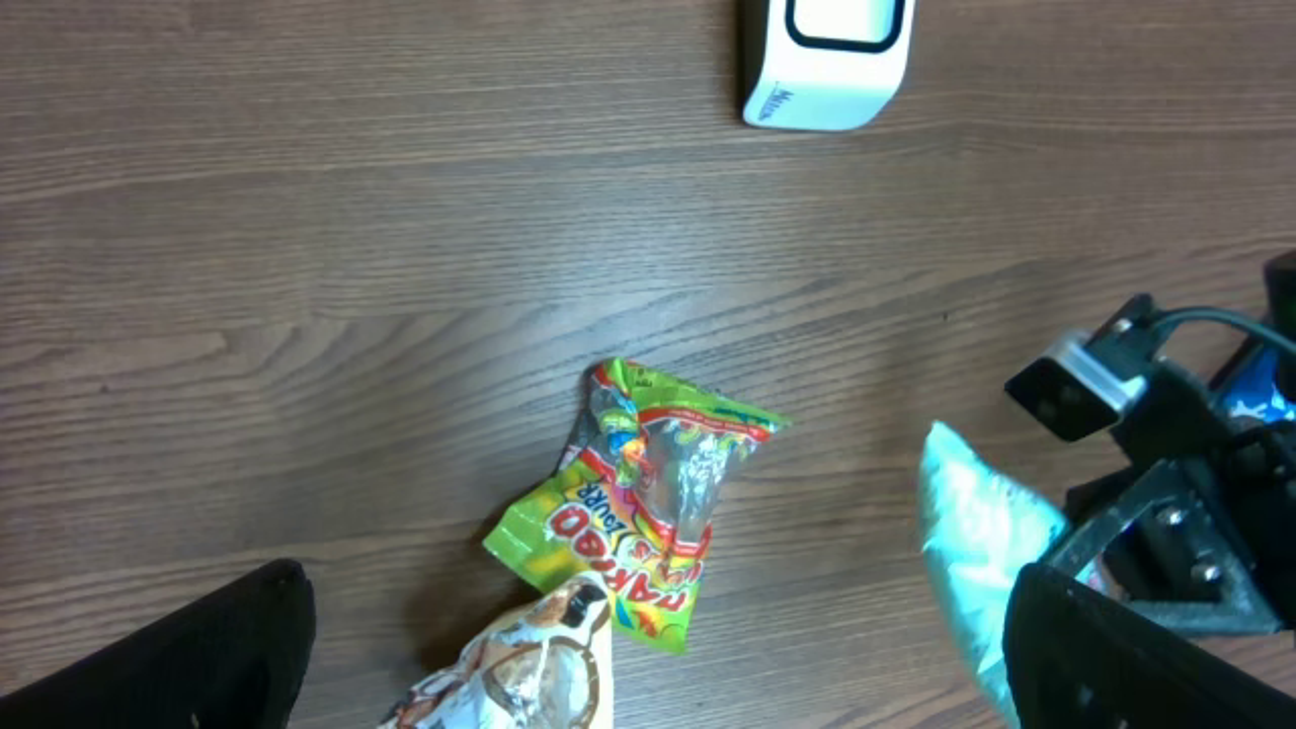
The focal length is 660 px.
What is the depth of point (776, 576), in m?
0.43
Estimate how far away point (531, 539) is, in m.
0.36
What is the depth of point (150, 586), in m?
0.36
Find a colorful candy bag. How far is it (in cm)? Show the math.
Location: (614, 519)
Opposite edges: (596, 570), (680, 382)
Span in the image = sqrt((680 - 596)**2 + (570 - 382)**2) = 206 px
Physical span ~ 11.7 cm
Distance = focal length * physical span / span in the image = 660 * 11.7 / 206 = 37.5 cm
